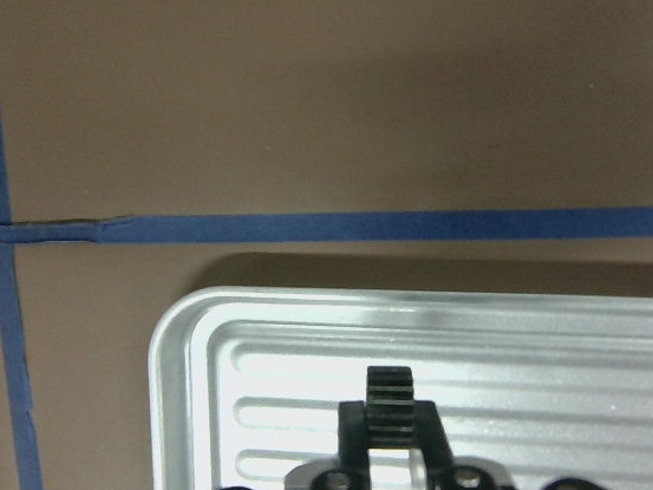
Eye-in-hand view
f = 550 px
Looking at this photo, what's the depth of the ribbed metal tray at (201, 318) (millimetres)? 199
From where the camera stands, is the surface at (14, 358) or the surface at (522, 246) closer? surface at (522, 246)
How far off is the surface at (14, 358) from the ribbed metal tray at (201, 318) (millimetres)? 82
